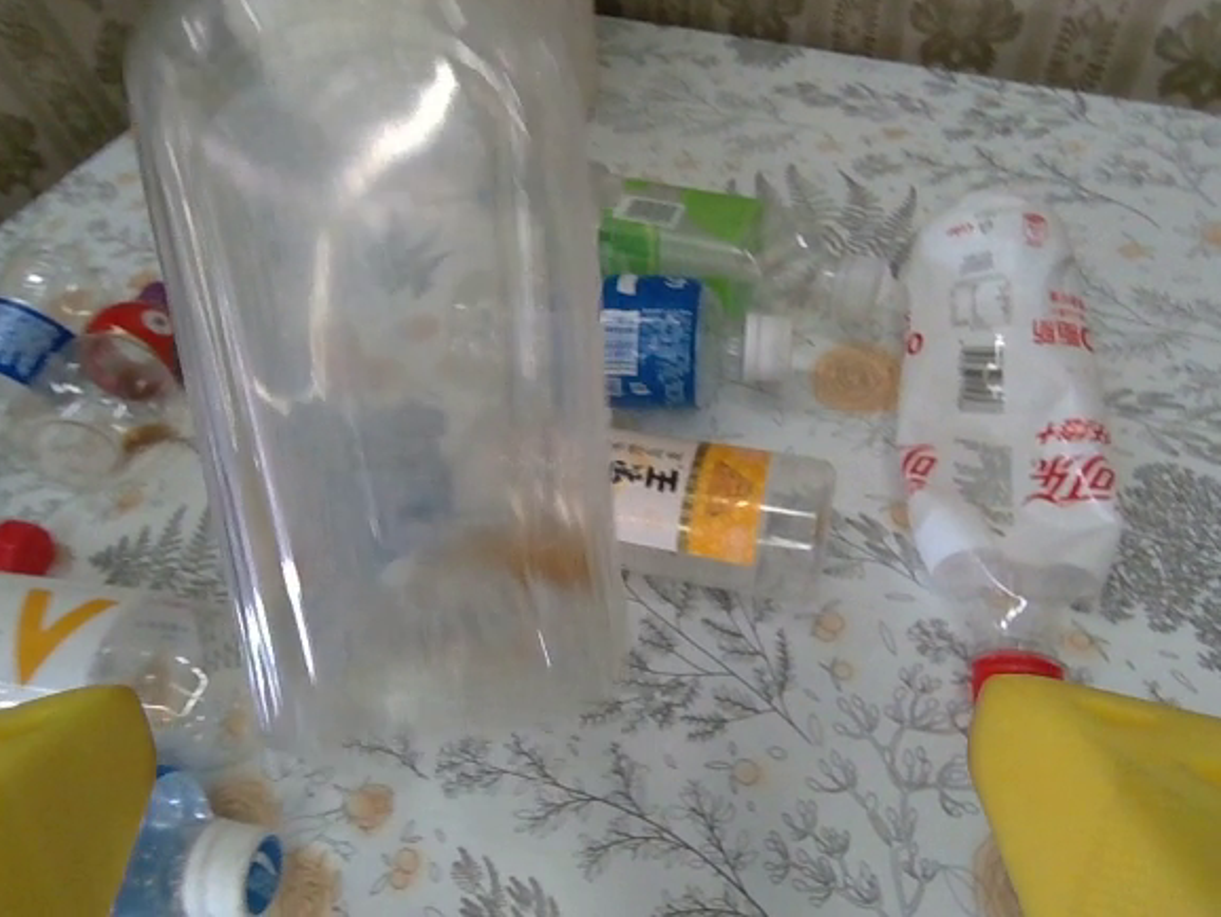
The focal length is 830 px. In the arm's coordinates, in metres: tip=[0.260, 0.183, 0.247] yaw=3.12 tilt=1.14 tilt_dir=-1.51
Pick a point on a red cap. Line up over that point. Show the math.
Red cap: pixel (22, 548)
Where the gripper would land: below the picture
Error right in the picture: about -0.300 m
Error up in the picture: about 0.175 m
Picture right, in the arm's axes = (cos(yaw), sin(yaw)) = (cos(3.12), sin(3.12)) = (-1.000, 0.022)
Picture up, in the arm's axes = (-sin(yaw), cos(yaw)) = (-0.022, -1.000)
Move = error right * picture right + error up * picture up = -0.300 * (-1.000, 0.022) + 0.175 * (-0.022, -1.000) = (0.296, -0.182) m
Goal = tip + move = (0.260, 0.183) + (0.296, -0.182) = (0.556, 0.001) m
Length of the move = sqrt(0.296^2 + (-0.182)^2) = 0.347 m
Already lined up (within 0.02 m)? 0.347 >= 0.02, so no
